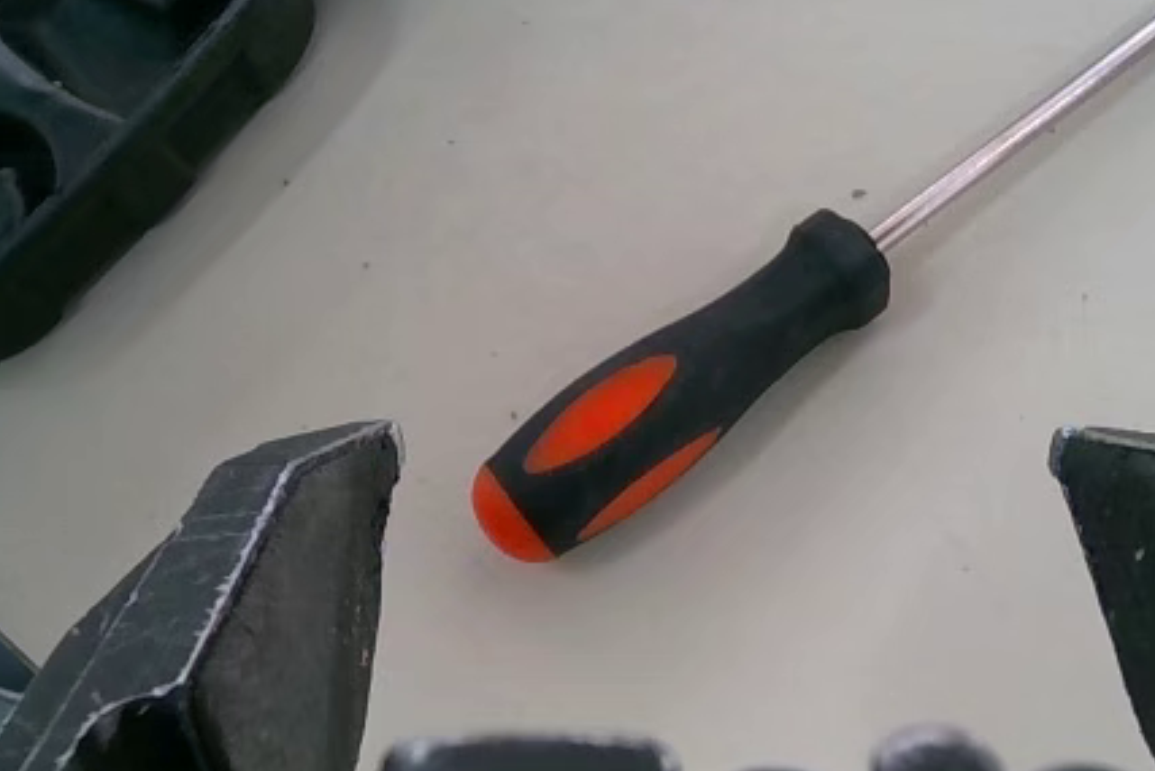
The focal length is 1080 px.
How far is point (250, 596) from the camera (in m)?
0.065
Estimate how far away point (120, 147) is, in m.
0.239
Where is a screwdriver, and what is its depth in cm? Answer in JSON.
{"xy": [623, 434], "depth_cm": 19.2}
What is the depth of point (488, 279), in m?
0.238
